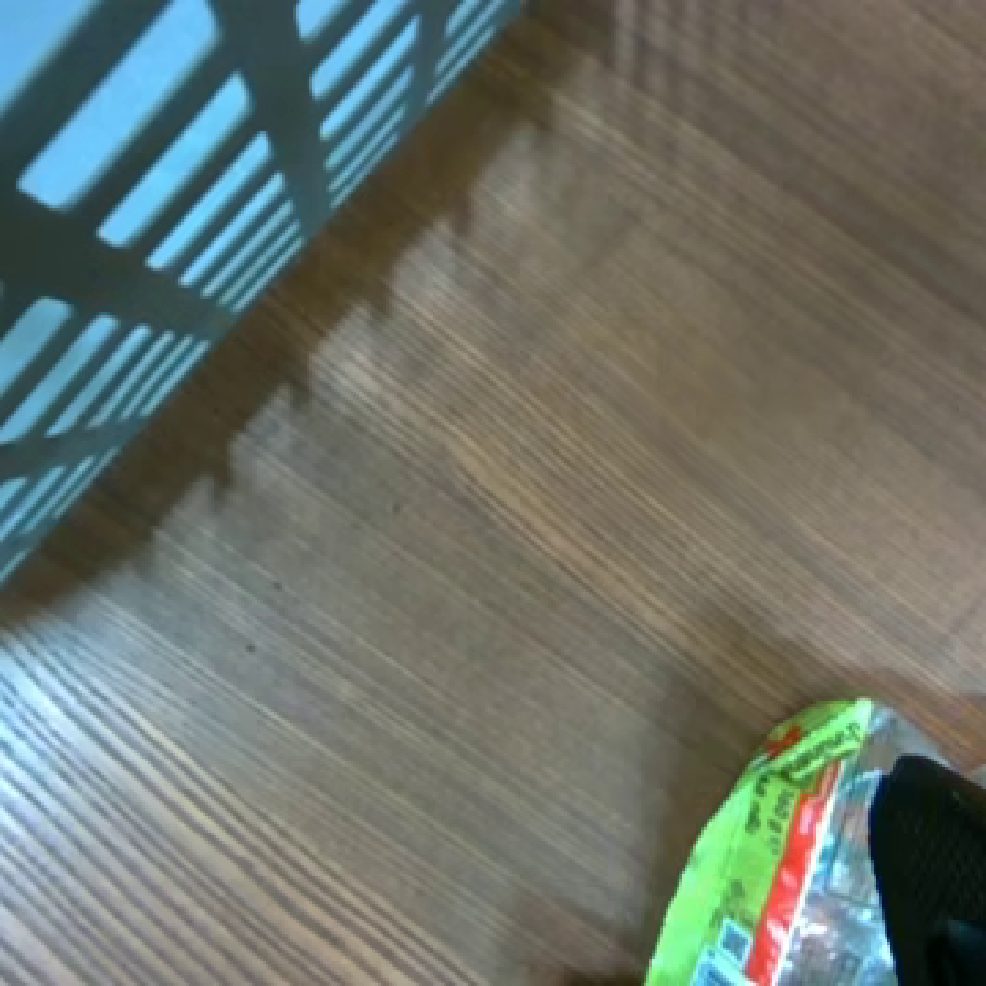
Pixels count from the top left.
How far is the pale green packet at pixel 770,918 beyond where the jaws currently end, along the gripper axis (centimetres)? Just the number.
10.5

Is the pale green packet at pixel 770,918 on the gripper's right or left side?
right

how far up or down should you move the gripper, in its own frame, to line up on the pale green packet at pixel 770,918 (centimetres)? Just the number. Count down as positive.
15.0

